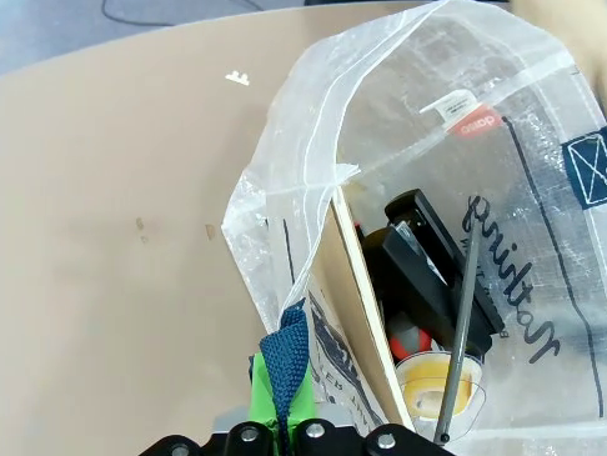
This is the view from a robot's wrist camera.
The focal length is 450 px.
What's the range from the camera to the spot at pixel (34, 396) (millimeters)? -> 327 millimeters
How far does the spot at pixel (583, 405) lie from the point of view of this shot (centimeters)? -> 24.7 centimeters
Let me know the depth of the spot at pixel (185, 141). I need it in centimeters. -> 37.1 centimeters
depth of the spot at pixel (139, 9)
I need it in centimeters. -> 125.1 centimeters
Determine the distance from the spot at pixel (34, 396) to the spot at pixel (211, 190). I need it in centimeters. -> 24.1 centimeters
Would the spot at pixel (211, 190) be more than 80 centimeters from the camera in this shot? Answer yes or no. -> No
